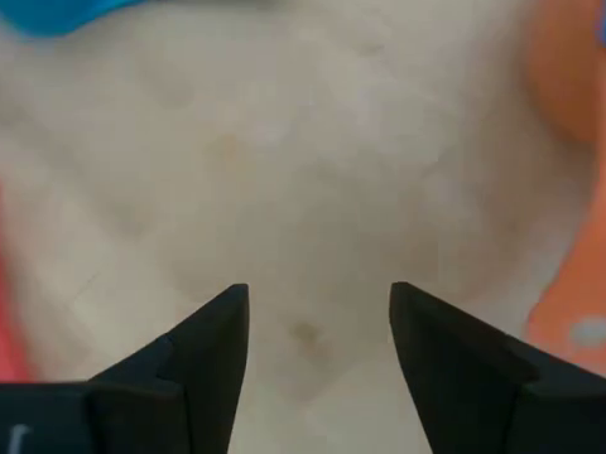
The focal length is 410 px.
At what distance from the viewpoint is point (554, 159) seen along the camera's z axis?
0.478ft

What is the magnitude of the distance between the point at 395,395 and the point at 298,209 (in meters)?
0.081

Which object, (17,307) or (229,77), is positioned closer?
(229,77)

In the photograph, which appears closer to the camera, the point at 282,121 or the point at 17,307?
the point at 282,121

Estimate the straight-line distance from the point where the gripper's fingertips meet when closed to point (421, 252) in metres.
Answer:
0.060

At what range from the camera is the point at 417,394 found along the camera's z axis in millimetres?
91

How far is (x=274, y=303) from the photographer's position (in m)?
0.163

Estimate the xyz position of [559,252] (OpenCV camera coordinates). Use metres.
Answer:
(0.090, 0.009, 0.148)

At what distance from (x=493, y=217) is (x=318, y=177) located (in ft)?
0.210

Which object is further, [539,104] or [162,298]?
[162,298]

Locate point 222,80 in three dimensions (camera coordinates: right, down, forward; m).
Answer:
(-0.032, -0.057, 0.158)

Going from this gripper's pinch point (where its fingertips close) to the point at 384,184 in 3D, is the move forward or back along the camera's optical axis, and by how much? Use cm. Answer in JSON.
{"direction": "forward", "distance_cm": 4.4}

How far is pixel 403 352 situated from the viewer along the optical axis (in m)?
0.098

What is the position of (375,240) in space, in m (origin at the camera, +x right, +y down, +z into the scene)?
(0.027, 0.005, 0.156)

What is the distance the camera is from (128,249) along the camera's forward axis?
0.554 feet

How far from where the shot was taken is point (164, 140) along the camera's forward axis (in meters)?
0.163

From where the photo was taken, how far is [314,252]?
15.9cm

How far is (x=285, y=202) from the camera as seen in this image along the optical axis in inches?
6.25

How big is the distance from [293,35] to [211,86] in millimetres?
37

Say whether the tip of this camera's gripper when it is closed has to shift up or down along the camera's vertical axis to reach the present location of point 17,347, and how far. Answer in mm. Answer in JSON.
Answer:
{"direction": "down", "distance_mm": 37}

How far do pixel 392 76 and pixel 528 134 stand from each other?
0.168 feet

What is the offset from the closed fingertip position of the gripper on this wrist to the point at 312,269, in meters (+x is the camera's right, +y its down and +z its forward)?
(0.000, -0.003, 0.050)

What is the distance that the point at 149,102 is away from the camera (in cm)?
16.2

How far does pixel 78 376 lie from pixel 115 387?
0.171m

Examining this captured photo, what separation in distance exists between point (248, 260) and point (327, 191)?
0.137ft
